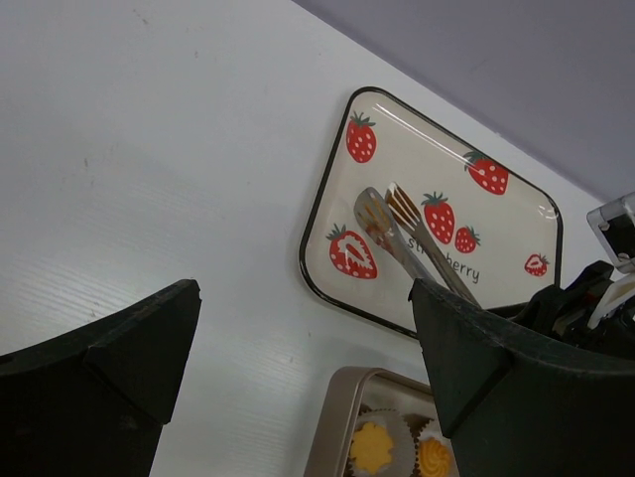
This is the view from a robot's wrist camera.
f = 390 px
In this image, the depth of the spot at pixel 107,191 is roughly 319mm.
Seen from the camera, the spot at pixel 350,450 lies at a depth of 336mm.
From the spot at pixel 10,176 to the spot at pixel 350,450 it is 353mm.
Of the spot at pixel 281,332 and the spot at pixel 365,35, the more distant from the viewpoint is the spot at pixel 365,35.
